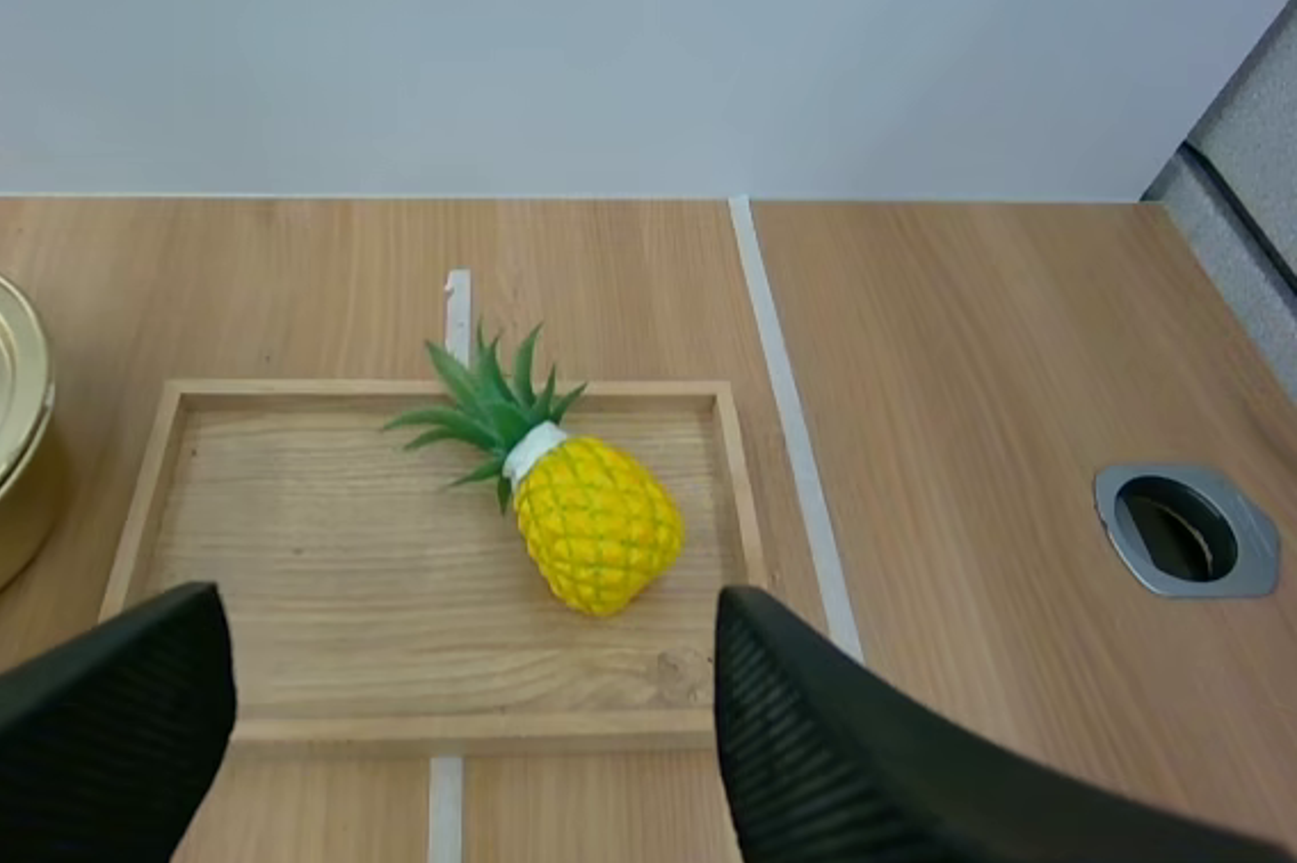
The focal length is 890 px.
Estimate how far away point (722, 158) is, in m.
0.51
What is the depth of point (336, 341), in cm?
44.8
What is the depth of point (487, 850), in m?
0.32
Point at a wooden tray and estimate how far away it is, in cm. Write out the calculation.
Location: (396, 619)
Endpoints: (432, 752), (435, 387)
Apparent size = √((435 - 432)² + (752 - 387)²) = 365 px
Actual size ≈ 15.7 cm
Depth = focal length × actual size / apparent size = 890 × 15.7 / 365 = 38.3 cm
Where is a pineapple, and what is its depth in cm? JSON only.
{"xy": [599, 523], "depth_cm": 32.3}
